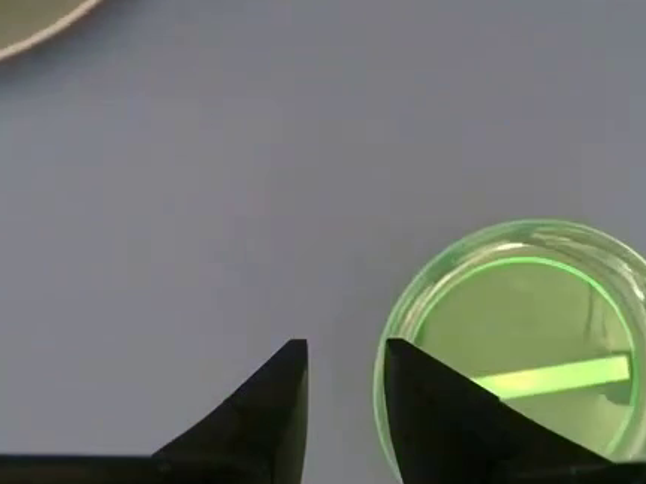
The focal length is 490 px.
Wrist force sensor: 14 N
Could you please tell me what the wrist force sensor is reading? The wrist force sensor is reading 14 N.
Give me the fingertip distance to the single small translucent green plate at x=534, y=351. Reply in plain English. 16 centimeters in a straight line.
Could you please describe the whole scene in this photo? A plain grey surface is seen from above, with two black gripper fingers at the bottom edge. A round, translucent green dish or container sits at the lower right, with a bright yellow-green strip visible in it. Part of another object with a pale, curved rim shows in the top-left corner.
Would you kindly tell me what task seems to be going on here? Possibly reaching for a round green container
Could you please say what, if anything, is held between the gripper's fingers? Nothing appears to be held
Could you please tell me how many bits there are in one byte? Eight bits
